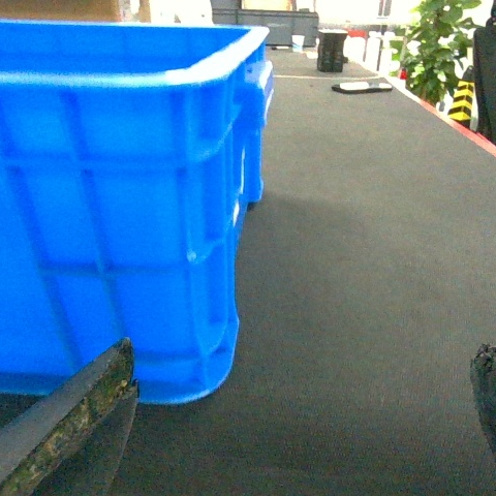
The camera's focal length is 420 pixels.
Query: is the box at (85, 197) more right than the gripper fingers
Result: no
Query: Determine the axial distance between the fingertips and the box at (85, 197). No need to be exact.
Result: Approx. 3 in.
